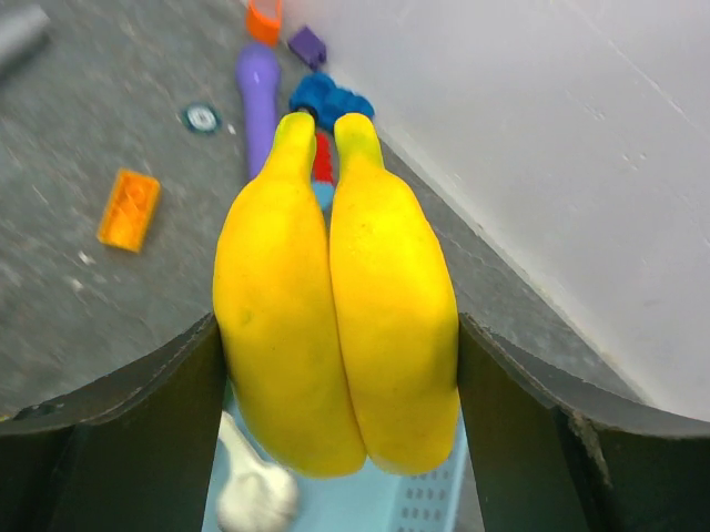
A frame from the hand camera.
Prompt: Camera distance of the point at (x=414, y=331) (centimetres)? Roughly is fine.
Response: 12

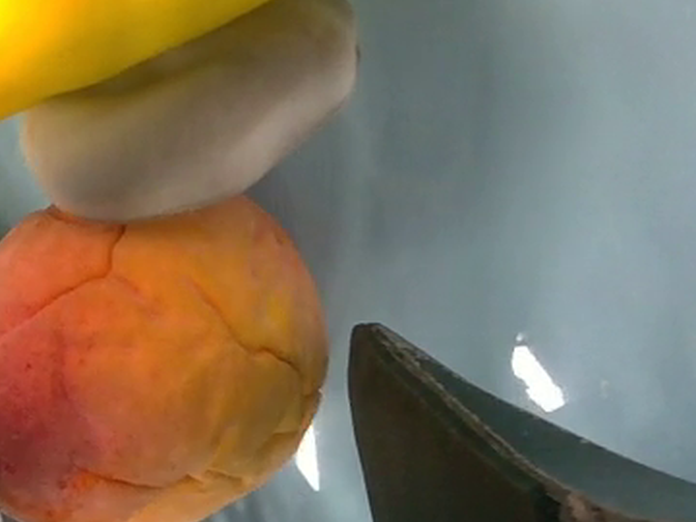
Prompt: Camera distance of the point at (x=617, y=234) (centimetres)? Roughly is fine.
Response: 17

